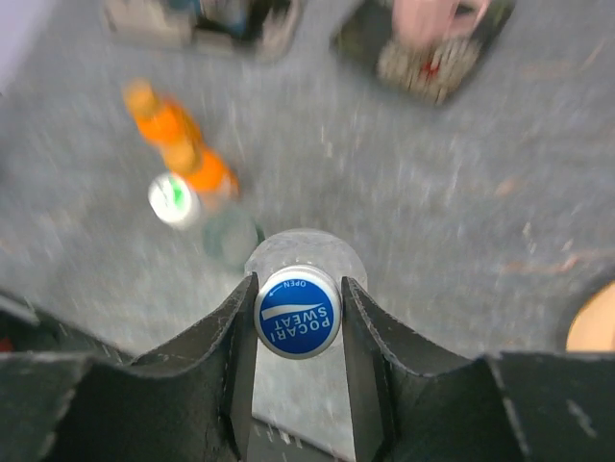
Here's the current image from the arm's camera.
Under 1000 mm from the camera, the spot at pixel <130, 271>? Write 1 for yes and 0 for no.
1
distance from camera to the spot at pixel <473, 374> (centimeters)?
Roughly 4.0 cm from the viewpoint.
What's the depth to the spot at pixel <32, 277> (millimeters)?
Around 549 mm.
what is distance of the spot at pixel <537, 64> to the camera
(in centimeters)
49.8 cm or so.
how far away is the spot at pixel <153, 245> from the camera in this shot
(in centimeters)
52.8 cm or so.
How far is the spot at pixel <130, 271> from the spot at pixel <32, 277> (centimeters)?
It's about 16.0 cm.
